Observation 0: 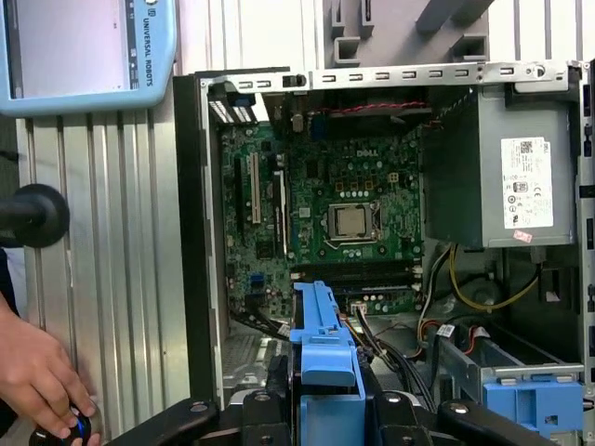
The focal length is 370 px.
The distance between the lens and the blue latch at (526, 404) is 0.312 m.
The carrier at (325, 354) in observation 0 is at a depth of 0.128 m.
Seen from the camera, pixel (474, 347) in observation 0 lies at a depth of 0.406 m.
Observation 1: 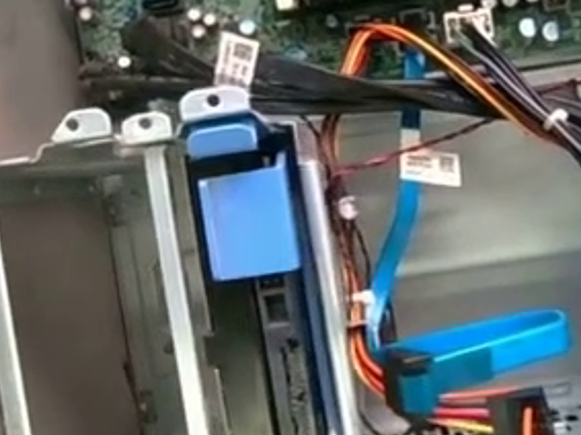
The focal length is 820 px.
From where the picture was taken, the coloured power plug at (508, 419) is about 0.209 m away.
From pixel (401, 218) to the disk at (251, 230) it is 0.102 m.
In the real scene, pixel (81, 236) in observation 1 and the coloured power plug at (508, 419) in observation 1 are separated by 0.189 m, point to point.
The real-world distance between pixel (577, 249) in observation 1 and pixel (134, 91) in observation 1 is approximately 0.199 m.
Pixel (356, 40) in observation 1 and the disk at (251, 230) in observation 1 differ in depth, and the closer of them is the disk at (251, 230) in observation 1.
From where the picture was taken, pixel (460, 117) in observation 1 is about 0.301 m away.
